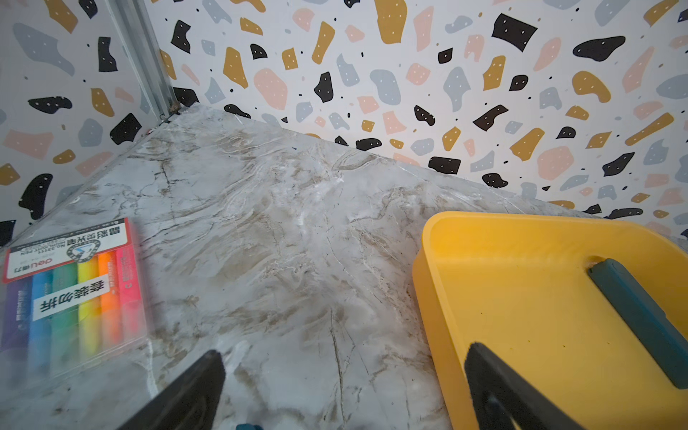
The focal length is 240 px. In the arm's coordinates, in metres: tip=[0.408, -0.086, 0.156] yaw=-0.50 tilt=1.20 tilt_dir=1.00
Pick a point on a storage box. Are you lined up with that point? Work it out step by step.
Storage box: at (521, 298)
Where the gripper would land if lowered vertically: (309, 409)
Gap right in the image ≈ 0.241 m
Gap up in the image ≈ 0.103 m
Image right, in the arm's axes = (cos(yaw), sin(yaw)) = (cos(-0.50), sin(-0.50)) = (0.878, -0.479)
Image up, in the arm's axes = (-sin(yaw), cos(yaw)) = (0.479, 0.878)
Move = gap right × image right + gap up × image up = 0.241 × (0.878, -0.479) + 0.103 × (0.479, 0.878) = (0.261, -0.025) m
Goal = tip + move = (0.408, -0.086) + (0.261, -0.025) = (0.669, -0.111) m
Length of the move = √(0.261² + (-0.025)²) = 0.262 m
Lined up (within 0.02 m)? 0.262 ≥ 0.02, so no
